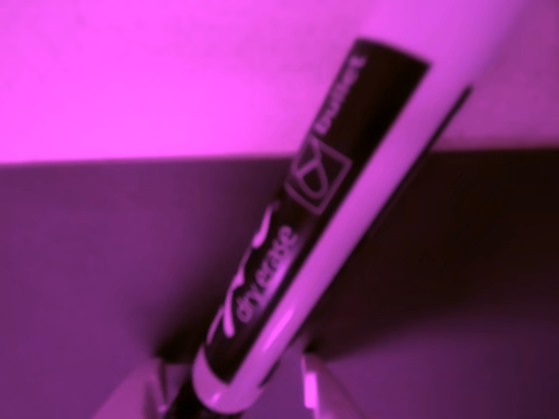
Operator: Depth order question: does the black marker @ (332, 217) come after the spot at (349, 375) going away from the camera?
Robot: no
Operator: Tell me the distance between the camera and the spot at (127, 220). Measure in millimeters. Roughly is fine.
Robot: Approximately 70 millimetres.
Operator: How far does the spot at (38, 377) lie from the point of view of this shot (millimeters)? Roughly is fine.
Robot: Around 95 millimetres.
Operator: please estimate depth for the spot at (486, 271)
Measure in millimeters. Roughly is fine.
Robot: 78 millimetres from the camera.
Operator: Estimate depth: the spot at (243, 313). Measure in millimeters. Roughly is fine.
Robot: It's 69 millimetres away.
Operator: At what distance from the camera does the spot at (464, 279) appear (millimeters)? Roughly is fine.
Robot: The spot at (464, 279) sits about 79 millimetres away.
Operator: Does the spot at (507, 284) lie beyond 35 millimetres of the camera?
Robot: yes
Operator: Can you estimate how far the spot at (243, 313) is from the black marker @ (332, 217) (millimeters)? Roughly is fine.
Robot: About 31 millimetres.
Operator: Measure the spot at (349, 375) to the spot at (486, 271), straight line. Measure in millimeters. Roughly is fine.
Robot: Looks like 51 millimetres.
